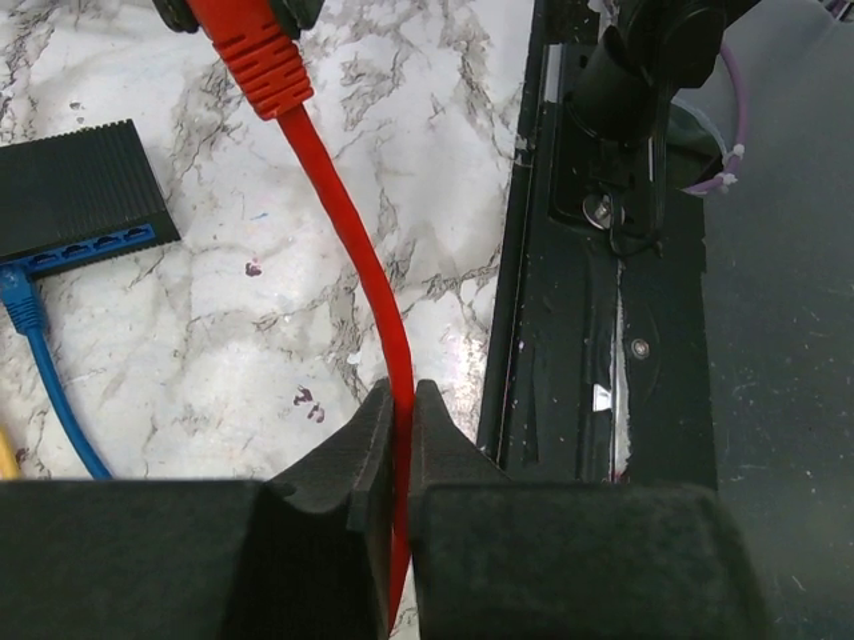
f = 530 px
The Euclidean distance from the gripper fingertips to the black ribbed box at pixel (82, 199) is 22 cm.
